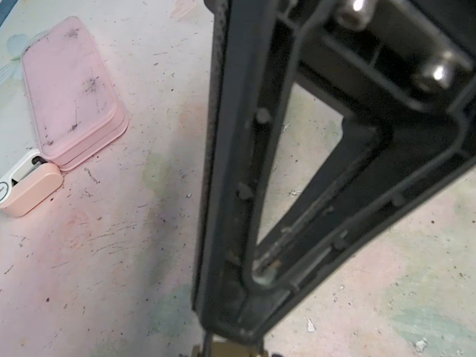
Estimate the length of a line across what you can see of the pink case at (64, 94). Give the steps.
Physical size ≈ 9.4 cm
Endpoints: (31, 110), (109, 75)
Size in the image = √((109 - 31)² + (110 - 75)²) = 85 px
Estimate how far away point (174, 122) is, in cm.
33.9
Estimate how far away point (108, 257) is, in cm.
29.1
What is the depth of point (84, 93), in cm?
35.2
